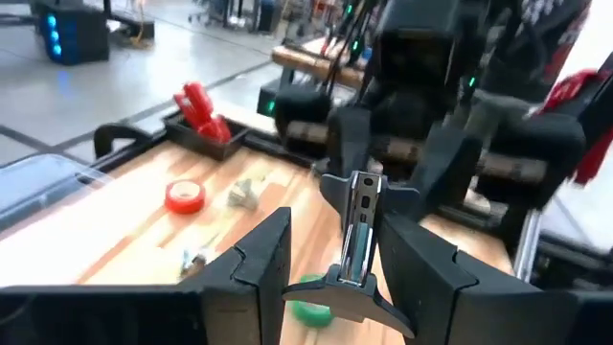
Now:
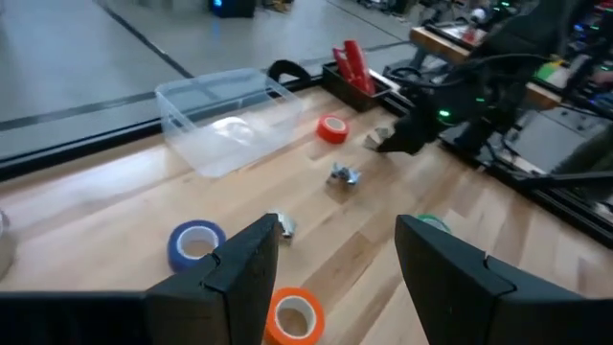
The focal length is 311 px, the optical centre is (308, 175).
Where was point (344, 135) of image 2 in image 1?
[200, 201]
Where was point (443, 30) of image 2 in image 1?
[303, 45]
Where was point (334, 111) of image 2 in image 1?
[186, 171]
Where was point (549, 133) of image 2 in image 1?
hidden
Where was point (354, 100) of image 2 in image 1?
[210, 149]
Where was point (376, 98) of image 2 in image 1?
[235, 141]
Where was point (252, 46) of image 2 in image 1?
[114, 92]
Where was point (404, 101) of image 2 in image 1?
[271, 134]
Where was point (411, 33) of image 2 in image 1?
[273, 53]
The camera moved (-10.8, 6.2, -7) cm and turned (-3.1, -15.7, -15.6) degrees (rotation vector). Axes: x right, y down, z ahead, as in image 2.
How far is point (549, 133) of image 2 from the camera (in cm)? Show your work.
In image 1: hidden, so can't triangulate
Depth ~ 338.4 cm
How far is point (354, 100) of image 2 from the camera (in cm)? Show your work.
In image 1: (210, 149)
Lens distortion: small
Corrected for the turn = (210, 149) rotated by (3.1, 15.7, 15.6) degrees = (309, 120)
Shift in x = 309 - 354 = -45 px
Pixels from centre = 309 - 308 = 1 px
Depth = (focal length * move right - pixels from centre * move ahead) / shift = (311 * (-10.8) - 1 * (-7)) / (-45) = (-3358.8 - (-7)) / (-45) = -3351.8 / (-45) = 74.5 cm
